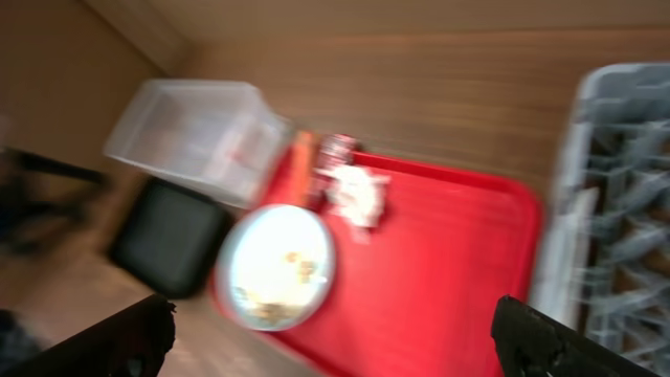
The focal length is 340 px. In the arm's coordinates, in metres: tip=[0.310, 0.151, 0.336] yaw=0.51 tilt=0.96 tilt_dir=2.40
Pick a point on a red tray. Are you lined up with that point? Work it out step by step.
Red tray: at (399, 324)
Spot straight below the gripper: (458, 344)
Error right in the image ≈ -0.066 m
Error up in the image ≈ 0.025 m
Image right, in the arm's axes = (cos(yaw), sin(yaw)) = (cos(0.51), sin(0.51)) = (0.873, 0.488)
Image up, in the arm's axes = (-sin(yaw), cos(yaw)) = (-0.488, 0.873)
Move = error right · image right + error up · image up = -0.066 · (0.873, 0.488) + 0.025 · (-0.488, 0.873) = (-0.070, -0.010) m
Goal = tip + move = (0.310, 0.151) + (-0.070, -0.010) = (0.240, 0.141) m
Length of the move = √((-0.070)² + (-0.010)²) = 0.071 m
Lined up (within 0.02 m)? 0.071 ≥ 0.02, so no
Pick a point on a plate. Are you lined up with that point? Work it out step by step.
Plate: at (280, 239)
Spot straight below the gripper: (458, 344)
Error right in the image ≈ -0.244 m
Error up in the image ≈ 0.152 m
Image right, in the arm's axes = (cos(yaw), sin(yaw)) = (cos(0.51), sin(0.51)) = (0.873, 0.488)
Image up, in the arm's axes = (-sin(yaw), cos(yaw)) = (-0.488, 0.873)
Move = error right · image right + error up · image up = -0.244 · (0.873, 0.488) + 0.152 · (-0.488, 0.873) = (-0.287, 0.014) m
Goal = tip + move = (0.310, 0.151) + (-0.287, 0.014) = (0.023, 0.165) m
Length of the move = √((-0.287)² + 0.014²) = 0.287 m
Lined up (within 0.02 m)? 0.287 ≥ 0.02, so no
